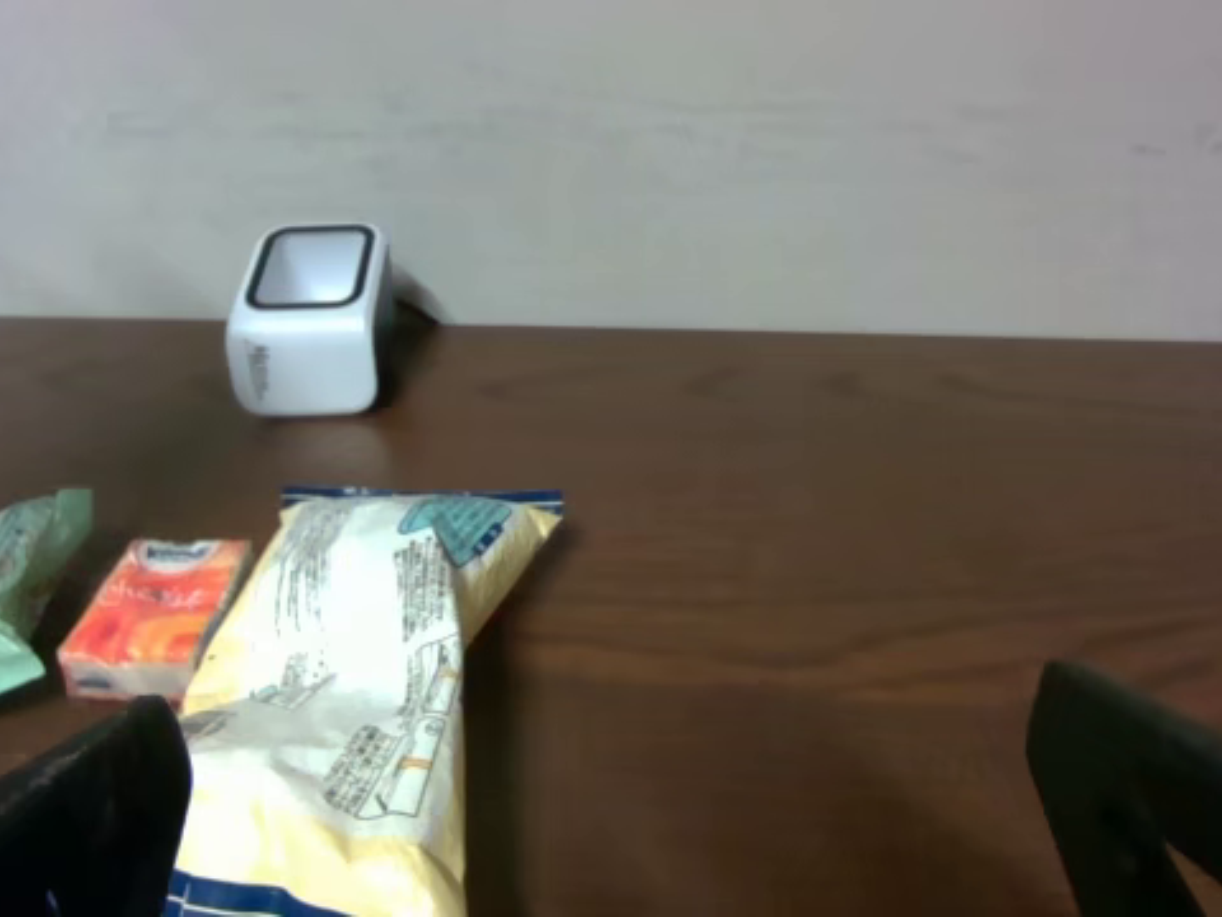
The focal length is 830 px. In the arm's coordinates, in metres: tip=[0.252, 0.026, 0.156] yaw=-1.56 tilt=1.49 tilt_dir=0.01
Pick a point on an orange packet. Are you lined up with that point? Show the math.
Orange packet: pixel (128, 650)
Spot straight below the gripper: below the picture
Offset right in the picture ~ -0.172 m
Offset up in the picture ~ 0.162 m
Picture right, in the arm's axes = (cos(yaw), sin(yaw)) = (cos(-1.56), sin(-1.56)) = (0.011, -1.000)
Picture up, in the arm's axes = (-sin(yaw), cos(yaw)) = (1.000, 0.011)
Move = offset right * picture right + offset up * picture up = -0.172 * (0.011, -1.000) + 0.162 * (1.000, 0.011) = (0.160, 0.174) m
Target = tip + move = (0.252, 0.026) + (0.160, 0.174) = (0.412, 0.200) m
Distance to move = sqrt(0.160**2 + 0.174**2) = 0.236 m
Lined up (within 0.02 m)? 0.236 >= 0.02, so no
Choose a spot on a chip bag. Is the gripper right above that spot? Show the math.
Chip bag: pixel (322, 704)
Spot straight below the gripper: below the picture
Offset right in the picture ~ -0.088 m
Offset up in the picture ~ 0.124 m
Picture right, in the arm's axes = (cos(yaw), sin(yaw)) = (cos(-1.56), sin(-1.56)) = (0.011, -1.000)
Picture up, in the arm's axes = (-sin(yaw), cos(yaw)) = (1.000, 0.011)
Move = offset right * picture right + offset up * picture up = -0.088 * (0.011, -1.000) + 0.124 * (1.000, 0.011) = (0.123, 0.089) m
Target = tip + move = (0.252, 0.026) + (0.123, 0.089) = (0.375, 0.115) m
Distance to move = sqrt(0.123**2 + 0.089**2) = 0.152 m
Lined up (within 0.02 m)? 0.152 >= 0.02, so no
